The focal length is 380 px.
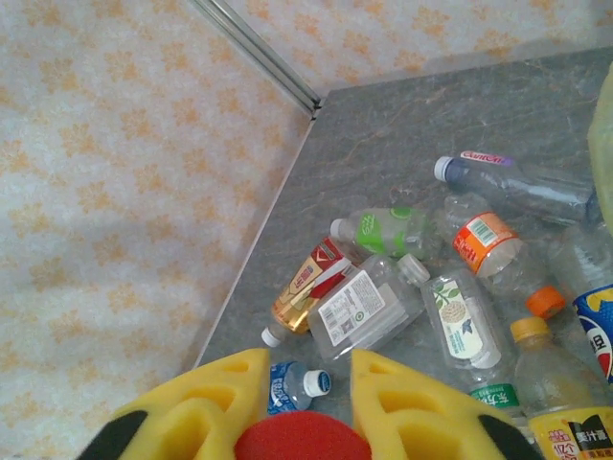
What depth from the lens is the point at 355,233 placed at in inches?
19.97

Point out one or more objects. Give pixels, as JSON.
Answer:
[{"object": "plastic bottles", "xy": [431, 278]}]

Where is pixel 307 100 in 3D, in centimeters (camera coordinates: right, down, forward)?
(-0.6, -28.5, 84.0)

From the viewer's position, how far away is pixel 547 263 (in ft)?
1.222

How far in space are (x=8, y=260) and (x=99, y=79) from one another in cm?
31.2

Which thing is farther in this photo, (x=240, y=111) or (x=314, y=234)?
(x=240, y=111)

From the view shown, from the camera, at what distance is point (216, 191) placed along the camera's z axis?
0.764 metres

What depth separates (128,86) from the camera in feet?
2.054

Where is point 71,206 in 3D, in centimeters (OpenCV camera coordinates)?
(-38.7, -3.3, 60.1)

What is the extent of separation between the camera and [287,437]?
66 mm

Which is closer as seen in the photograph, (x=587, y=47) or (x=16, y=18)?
(x=587, y=47)

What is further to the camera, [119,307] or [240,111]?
[240,111]

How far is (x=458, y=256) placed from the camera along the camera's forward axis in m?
0.455

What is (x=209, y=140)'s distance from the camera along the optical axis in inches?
28.93

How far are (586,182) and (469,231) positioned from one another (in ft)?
0.373

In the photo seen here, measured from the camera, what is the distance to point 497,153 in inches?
18.83

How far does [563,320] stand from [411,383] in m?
0.363

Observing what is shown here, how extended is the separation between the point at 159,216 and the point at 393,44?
50.6cm
